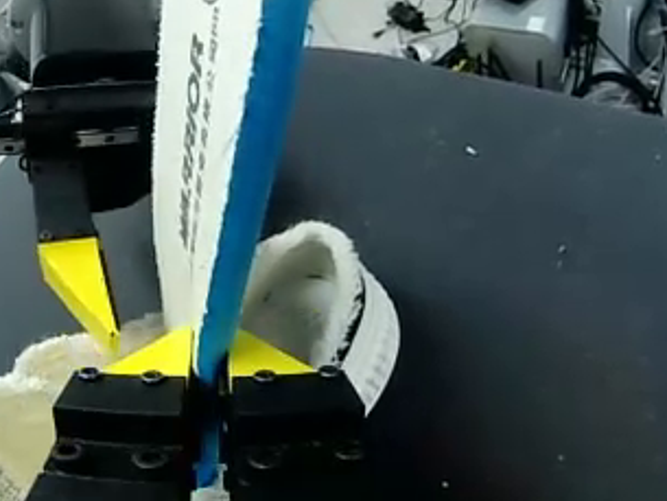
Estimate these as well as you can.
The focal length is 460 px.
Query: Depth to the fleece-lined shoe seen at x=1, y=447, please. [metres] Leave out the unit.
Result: 0.114
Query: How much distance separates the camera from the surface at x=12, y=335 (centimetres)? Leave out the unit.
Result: 29.4
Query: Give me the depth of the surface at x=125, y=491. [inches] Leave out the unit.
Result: 2.5
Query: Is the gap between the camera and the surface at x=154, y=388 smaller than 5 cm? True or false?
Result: false
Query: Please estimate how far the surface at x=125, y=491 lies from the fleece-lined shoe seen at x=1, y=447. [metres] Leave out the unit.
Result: 0.093
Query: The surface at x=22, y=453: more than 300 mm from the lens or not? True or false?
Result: false
